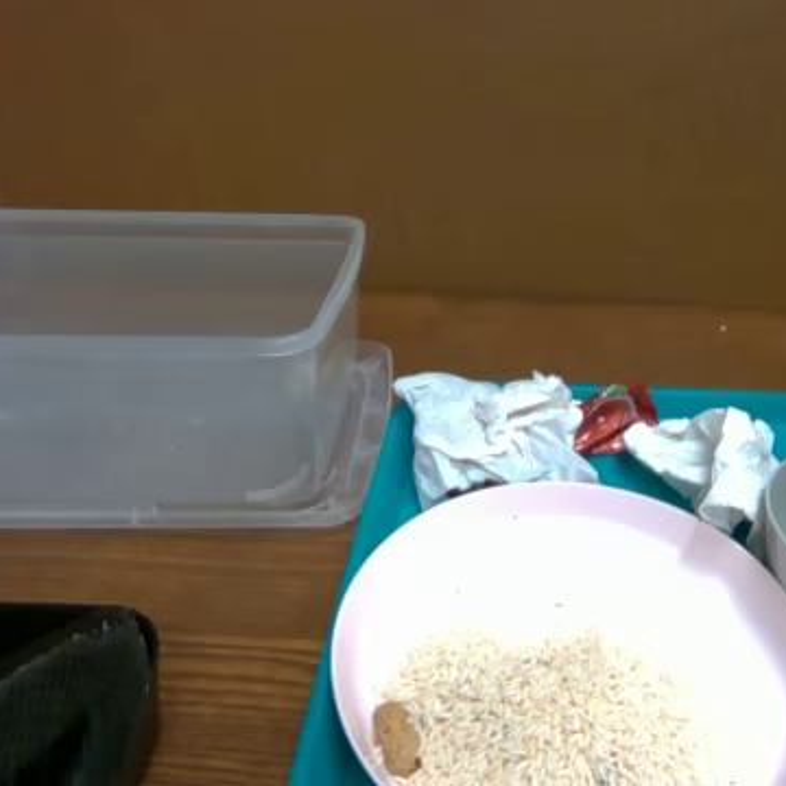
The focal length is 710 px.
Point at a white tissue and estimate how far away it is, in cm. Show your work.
Location: (492, 435)
Opposite edges: (415, 442), (579, 416)
Size in the image = sqrt((579 - 415)**2 + (442 - 416)**2) = 166 px
Physical size ~ 9.2 cm
Distance from the camera = focal length * physical size / size in the image = 710 * 9.2 / 166 = 39.3 cm
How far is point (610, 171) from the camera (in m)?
0.557
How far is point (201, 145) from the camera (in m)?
0.567
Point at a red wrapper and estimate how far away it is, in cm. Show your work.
Location: (618, 407)
Opposite edges: (584, 421), (656, 415)
Size in the image = sqrt((656 - 584)**2 + (421 - 415)**2) = 72 px
Physical size ~ 4.3 cm
Distance from the camera = focal length * physical size / size in the image = 710 * 4.3 / 72 = 42.4 cm
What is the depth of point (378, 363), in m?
0.492
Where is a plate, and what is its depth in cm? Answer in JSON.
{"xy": [525, 560], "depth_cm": 31.8}
